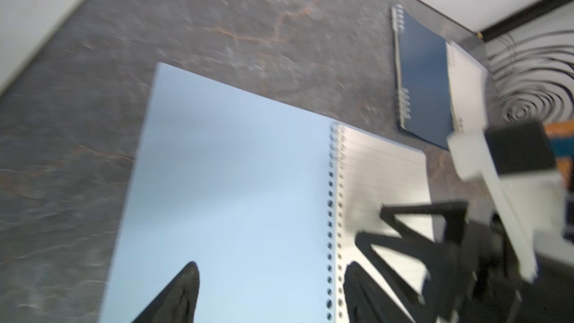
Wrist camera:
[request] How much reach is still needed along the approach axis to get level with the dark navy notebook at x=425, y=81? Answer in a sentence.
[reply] The forward offset of the dark navy notebook at x=425, y=81 from the gripper's fingertips along the tool axis is 30.8 cm.
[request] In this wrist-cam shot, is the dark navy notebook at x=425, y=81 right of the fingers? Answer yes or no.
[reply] Yes.
